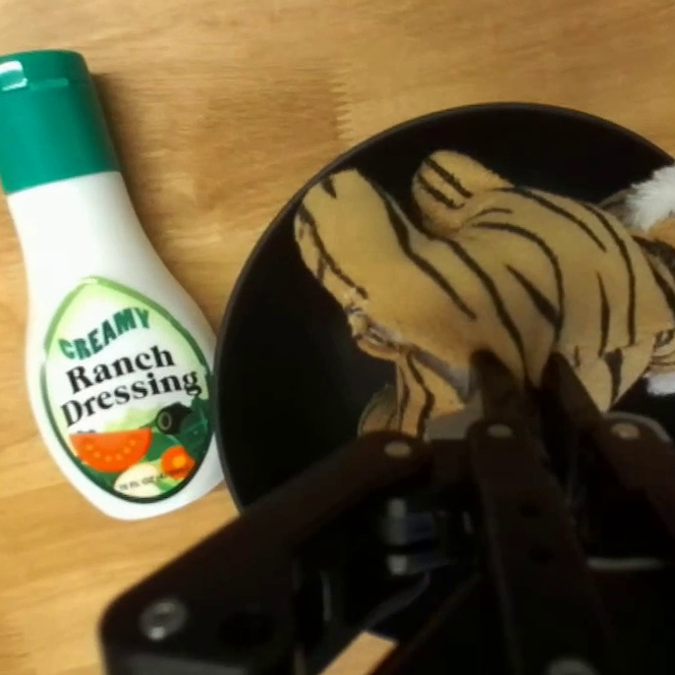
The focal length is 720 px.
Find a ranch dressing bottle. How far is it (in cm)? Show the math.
Position in the image: (88, 253)
Opposite edges: (57, 50), (152, 517)
Apparent size = sqrt((152 - 57)^2 + (517 - 50)^2) = 477 px
Actual size: about 14.5 cm
Distance = focal length * actual size / apparent size = 720 * 14.5 / 477 = 21.9 cm
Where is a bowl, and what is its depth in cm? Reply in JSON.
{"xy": [290, 389], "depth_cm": 24.5}
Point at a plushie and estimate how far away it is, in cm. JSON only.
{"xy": [540, 253], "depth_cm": 17.1}
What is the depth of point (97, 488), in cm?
23.0
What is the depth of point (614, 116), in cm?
27.1
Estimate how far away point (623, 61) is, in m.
0.27
